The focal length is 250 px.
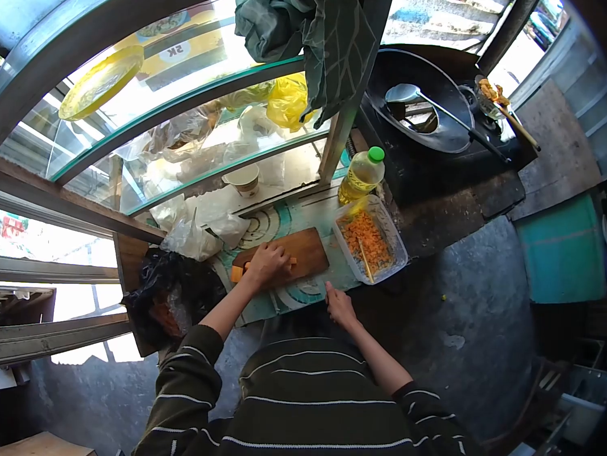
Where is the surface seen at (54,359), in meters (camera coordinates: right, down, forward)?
(-2.034, 1.114, 1.044)

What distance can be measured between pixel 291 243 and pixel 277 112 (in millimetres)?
309

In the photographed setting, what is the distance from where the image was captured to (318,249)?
2.044ft

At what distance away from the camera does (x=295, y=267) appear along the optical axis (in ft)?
2.010

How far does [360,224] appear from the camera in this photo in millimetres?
650

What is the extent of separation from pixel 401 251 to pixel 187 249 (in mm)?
501

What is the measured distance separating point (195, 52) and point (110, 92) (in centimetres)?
24.0

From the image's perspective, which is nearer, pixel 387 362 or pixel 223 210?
pixel 387 362

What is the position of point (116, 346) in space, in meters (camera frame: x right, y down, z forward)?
(-1.208, 0.790, 1.154)

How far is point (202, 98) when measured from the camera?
252 mm

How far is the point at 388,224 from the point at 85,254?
192.3 centimetres

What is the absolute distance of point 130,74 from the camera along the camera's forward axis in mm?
243

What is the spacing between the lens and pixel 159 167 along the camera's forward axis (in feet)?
2.024

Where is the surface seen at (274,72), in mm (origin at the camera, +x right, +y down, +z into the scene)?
(-29, -197, 268)

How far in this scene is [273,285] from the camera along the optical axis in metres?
0.609

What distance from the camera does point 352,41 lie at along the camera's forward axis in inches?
7.38

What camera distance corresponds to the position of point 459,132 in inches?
22.49

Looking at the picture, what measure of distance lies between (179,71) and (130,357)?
1644 millimetres

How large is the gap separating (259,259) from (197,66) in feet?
1.494
